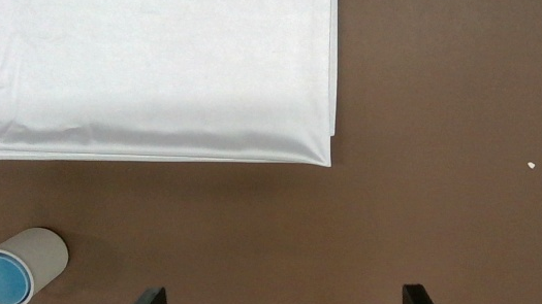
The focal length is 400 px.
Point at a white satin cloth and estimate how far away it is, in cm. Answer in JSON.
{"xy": [157, 29], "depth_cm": 54.2}
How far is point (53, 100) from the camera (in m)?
0.570
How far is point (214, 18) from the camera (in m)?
0.535
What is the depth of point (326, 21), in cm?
52.0
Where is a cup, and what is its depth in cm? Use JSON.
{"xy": [22, 266], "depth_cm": 54.9}
